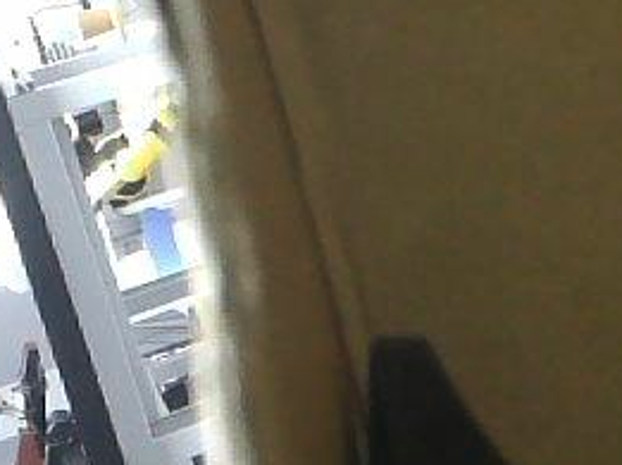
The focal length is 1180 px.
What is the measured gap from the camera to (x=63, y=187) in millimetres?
1690

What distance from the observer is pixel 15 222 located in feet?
5.479

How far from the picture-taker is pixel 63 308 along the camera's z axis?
1.696 metres

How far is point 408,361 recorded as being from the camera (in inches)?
4.38

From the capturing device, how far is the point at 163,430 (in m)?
1.782

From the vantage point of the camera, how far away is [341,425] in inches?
4.09

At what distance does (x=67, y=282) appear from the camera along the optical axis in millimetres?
1698

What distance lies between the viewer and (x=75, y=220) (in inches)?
66.92

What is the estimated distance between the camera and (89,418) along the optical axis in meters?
1.706
